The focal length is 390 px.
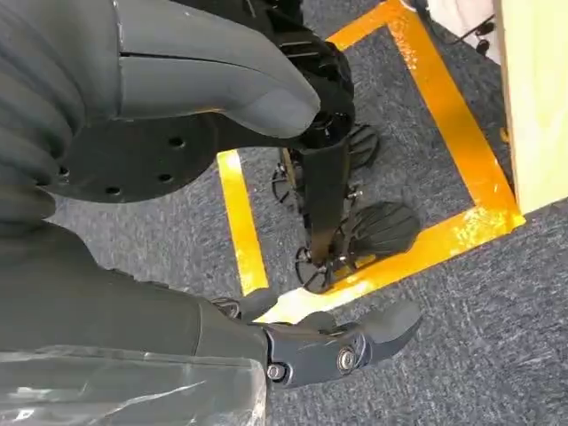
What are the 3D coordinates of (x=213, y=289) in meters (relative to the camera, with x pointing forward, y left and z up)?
(0.868, 0.154, -0.171)

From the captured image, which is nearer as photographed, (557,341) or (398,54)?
(557,341)

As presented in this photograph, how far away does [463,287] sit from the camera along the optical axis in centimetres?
59.4

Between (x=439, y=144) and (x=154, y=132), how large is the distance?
1.941 feet

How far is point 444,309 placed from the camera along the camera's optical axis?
1.966ft

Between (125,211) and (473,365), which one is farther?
(125,211)

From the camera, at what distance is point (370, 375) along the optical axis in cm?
63.0

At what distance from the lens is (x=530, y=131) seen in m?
0.376

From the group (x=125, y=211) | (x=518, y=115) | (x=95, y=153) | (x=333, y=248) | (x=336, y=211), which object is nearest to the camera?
(x=95, y=153)

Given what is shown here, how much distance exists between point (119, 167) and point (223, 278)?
63.9 centimetres

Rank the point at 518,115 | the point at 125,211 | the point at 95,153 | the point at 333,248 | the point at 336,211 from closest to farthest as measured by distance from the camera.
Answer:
the point at 95,153
the point at 518,115
the point at 336,211
the point at 333,248
the point at 125,211

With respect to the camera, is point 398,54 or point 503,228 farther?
point 398,54

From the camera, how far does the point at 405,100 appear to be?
0.753m

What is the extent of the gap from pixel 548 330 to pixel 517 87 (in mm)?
390

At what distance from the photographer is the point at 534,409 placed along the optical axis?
498 millimetres

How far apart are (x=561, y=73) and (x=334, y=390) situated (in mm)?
570

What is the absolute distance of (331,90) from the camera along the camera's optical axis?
315 mm

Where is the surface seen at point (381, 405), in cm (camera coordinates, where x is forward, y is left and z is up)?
(60.7, -15.8, -31.2)

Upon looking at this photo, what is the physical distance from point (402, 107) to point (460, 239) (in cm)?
29.2

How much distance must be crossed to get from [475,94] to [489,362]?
469mm

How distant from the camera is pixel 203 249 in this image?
91.4 cm

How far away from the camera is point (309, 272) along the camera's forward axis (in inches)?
28.77

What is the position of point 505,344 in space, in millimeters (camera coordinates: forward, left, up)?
(540, -330, -197)
